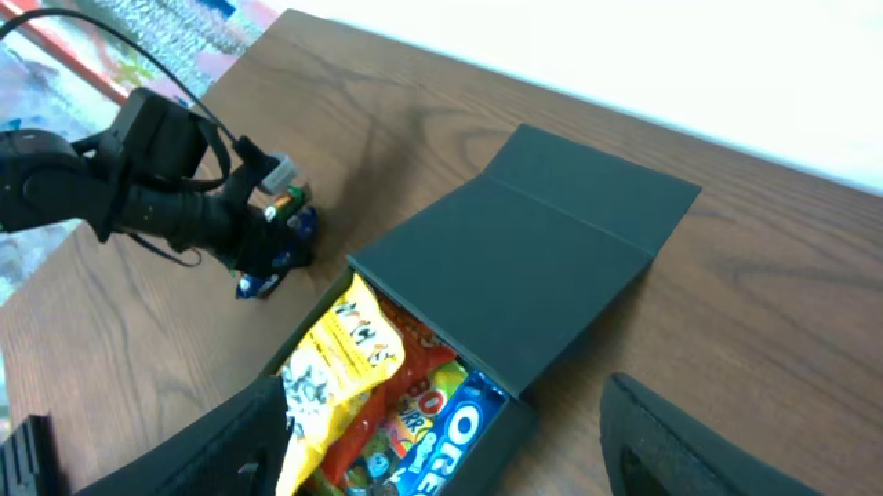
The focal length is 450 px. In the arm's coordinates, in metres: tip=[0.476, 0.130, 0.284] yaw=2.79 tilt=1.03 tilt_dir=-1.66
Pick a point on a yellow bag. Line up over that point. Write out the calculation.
Yellow bag: at (348, 356)
Going straight down, the gripper lands at: (597, 483)
Error right in the image ≈ -0.167 m
Error up in the image ≈ 0.090 m
Image right, in the arm's axes = (cos(yaw), sin(yaw)) = (cos(2.79), sin(2.79)) = (-0.939, 0.344)
Image up, in the arm's axes = (-sin(yaw), cos(yaw)) = (-0.344, -0.939)
Move = error right × image right + error up × image up = -0.167 × (-0.939, 0.344) + 0.090 × (-0.344, -0.939) = (0.126, -0.142) m
Target = tip + move = (0.476, 0.130) + (0.126, -0.142) = (0.602, -0.012) m
Length of the move = √(0.126² + (-0.142)²) = 0.190 m
Lined up before moving (within 0.02 m)? 0.190 ≥ 0.02, so no
